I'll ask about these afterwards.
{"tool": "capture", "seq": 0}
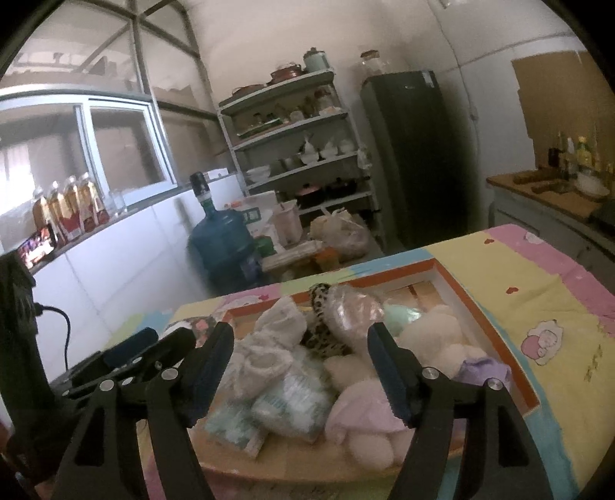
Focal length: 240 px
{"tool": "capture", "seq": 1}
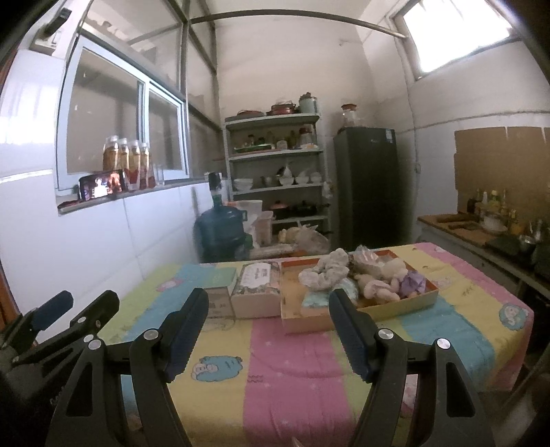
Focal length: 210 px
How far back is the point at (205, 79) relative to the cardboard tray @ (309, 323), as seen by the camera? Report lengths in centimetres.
144.8

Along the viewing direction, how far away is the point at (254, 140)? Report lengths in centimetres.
226.1

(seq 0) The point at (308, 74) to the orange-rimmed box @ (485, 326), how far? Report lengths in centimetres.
197.2

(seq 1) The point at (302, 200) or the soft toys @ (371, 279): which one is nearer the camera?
soft toys @ (371, 279)

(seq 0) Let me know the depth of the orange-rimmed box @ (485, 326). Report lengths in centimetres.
16.2

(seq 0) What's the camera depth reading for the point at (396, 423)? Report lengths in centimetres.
11.3

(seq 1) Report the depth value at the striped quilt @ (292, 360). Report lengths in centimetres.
26.3

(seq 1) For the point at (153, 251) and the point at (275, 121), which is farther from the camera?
point at (275, 121)

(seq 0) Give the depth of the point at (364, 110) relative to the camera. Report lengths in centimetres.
174.6

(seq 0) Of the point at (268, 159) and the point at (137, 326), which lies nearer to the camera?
point at (137, 326)

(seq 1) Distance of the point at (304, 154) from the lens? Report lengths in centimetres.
216.1

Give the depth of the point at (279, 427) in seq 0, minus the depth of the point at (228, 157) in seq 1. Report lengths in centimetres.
-182.8

